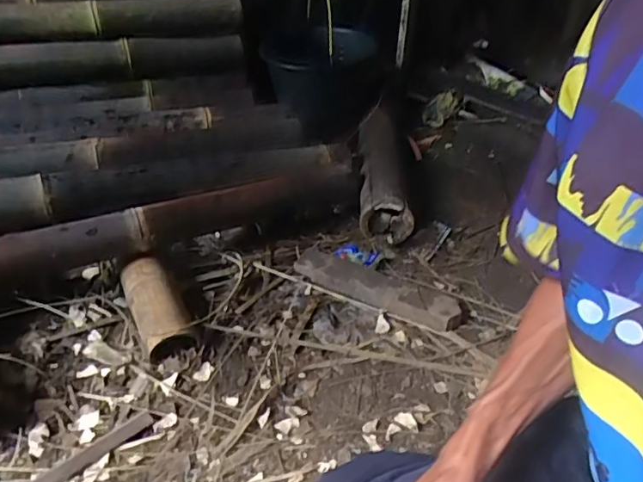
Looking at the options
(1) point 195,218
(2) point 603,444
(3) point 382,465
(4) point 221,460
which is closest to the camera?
(2) point 603,444

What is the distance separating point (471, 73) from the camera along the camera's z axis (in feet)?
5.46

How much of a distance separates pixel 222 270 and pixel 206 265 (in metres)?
0.03

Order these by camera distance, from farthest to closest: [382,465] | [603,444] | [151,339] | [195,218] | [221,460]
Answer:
[195,218]
[151,339]
[221,460]
[382,465]
[603,444]

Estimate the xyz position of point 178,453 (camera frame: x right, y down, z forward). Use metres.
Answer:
(-0.183, 0.271, 0.703)

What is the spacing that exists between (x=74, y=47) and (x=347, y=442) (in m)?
0.91

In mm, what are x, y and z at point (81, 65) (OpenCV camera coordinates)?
(-478, -348, 1102)

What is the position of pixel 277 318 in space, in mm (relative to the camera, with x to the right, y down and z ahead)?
(-71, 126, 888)

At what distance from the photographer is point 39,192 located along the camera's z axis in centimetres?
88.1

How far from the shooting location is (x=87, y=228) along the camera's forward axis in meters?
0.83

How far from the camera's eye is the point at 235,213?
3.176 ft

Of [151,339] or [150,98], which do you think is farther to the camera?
[150,98]

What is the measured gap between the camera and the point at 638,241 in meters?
0.25

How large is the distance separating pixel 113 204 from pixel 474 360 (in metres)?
0.65

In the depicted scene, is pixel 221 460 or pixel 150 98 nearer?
pixel 221 460

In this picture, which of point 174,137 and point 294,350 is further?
point 174,137

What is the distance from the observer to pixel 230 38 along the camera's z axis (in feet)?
3.93

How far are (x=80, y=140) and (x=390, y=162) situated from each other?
59.9cm

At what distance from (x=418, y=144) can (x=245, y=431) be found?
2.787 ft

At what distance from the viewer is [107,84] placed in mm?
1140

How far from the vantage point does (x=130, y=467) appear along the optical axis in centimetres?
68.2

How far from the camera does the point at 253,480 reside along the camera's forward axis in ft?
2.23

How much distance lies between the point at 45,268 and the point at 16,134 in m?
0.33
